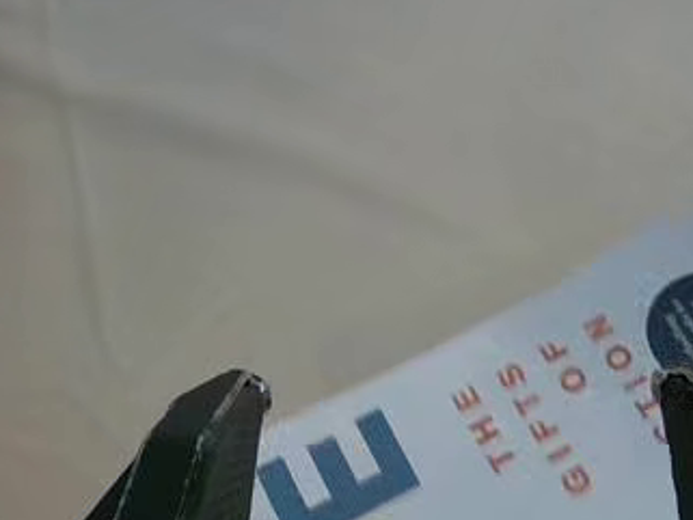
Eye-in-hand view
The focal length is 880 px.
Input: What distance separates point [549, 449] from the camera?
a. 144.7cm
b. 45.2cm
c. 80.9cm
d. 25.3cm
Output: d
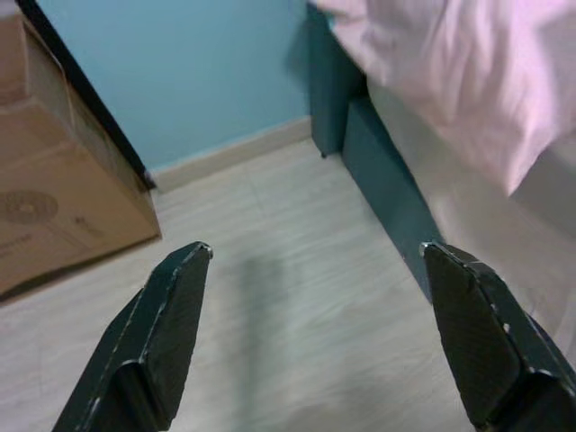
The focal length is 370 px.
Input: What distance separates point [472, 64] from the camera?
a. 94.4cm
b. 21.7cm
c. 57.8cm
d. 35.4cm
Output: d
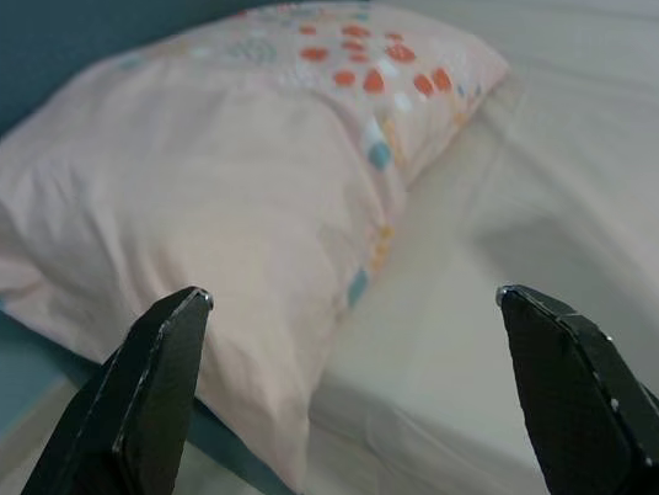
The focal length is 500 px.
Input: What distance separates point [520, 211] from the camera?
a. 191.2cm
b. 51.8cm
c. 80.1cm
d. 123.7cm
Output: b
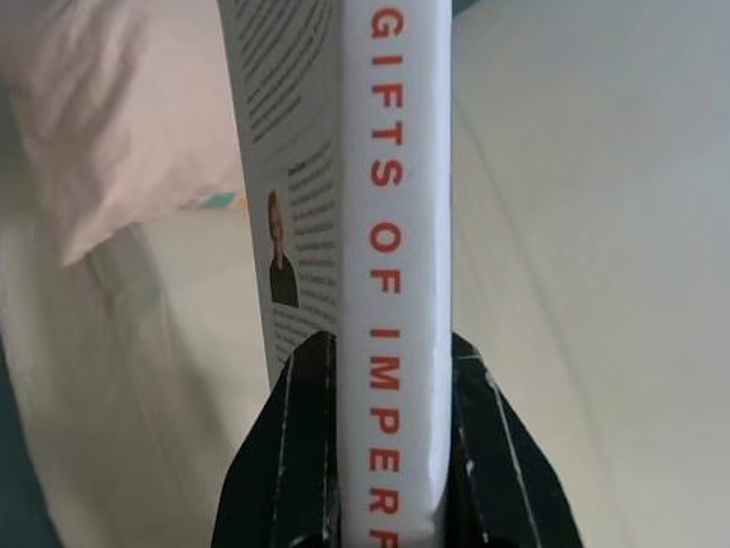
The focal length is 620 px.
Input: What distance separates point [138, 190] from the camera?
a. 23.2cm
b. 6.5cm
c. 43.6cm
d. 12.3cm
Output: c
